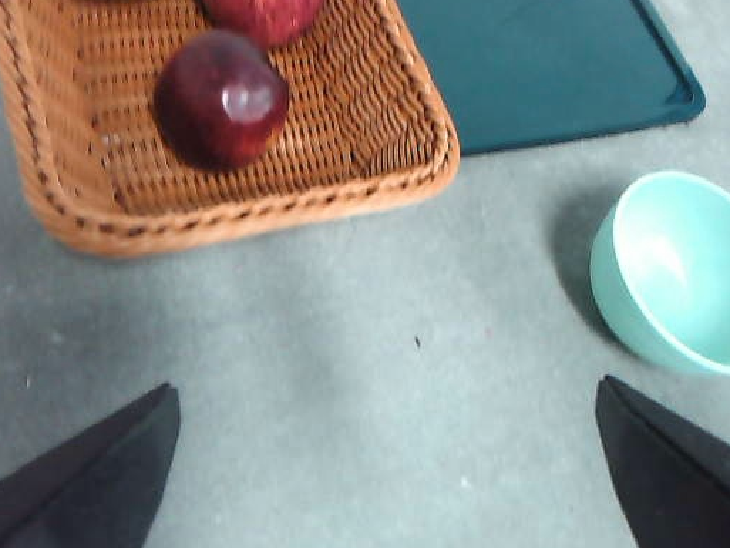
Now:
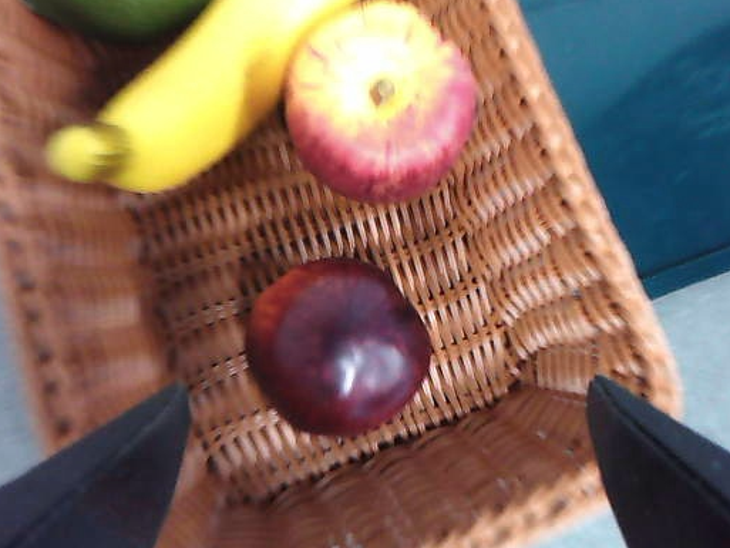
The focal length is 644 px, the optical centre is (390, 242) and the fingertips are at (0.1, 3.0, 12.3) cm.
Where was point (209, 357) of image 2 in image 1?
[123, 128]
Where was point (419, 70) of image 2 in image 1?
out of view
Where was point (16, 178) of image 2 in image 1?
out of view
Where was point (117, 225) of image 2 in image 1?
[64, 25]
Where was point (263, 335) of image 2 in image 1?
[169, 68]
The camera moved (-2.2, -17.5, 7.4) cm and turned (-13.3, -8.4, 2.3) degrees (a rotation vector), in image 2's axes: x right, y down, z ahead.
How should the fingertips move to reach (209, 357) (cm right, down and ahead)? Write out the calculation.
Match in image 1: (123, 128)
Lens distortion: small
Corrected for the turn = (123, 128) rotated by (13.3, 8.4, -2.3) degrees = (207, -16)
Shift in y = -16 - 357 = -373 px
Pixels from centre = -16 - 242 = -258 px
Depth = (focal length * move down - pixels from centre * move ahead) / shift = (644 * (-17.5) - (-258) * 7.4) / (-373) = (-11270 - (-1909.2)) / (-373) = -9360.8 / (-373) = 25.1 cm
Right of the camera = (x - centre x) * depth / focal length = (209 - 390) * 25.1 / 644 = -7.1 cm
Down from the camera = (y - centre y) * depth / focal length = (357 - 242) * 25.1 / 644 = 4.5 cm
From the fingertips = (right, down, depth) - fingertips = (-7.1, 4.5, 25.1) - (0.1, 3.0, 12.3) = (-7.2, 1.5, 12.8) cm
Would the fingertips close on that exact spot? no
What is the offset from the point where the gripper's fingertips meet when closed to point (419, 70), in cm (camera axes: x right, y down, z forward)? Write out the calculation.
Match in image 1: out of view, so can't triangulate
Depth ~ 22.1 cm
Right of the camera = (x - centre x) * depth / focal length = (419 - 390) * 22.1 / 644 = 1.0 cm
Down from the camera = (y - centre y) * depth / focal length = (70 - 242) * 22.1 / 644 = -5.9 cm
From the fingertips = (right, down, depth) - fingertips = (1.0, -5.9, 22.1) - (0.1, 3.0, 12.3) = (0.9, -8.9, 9.8) cm
Would the fingertips close on that exact spot? no
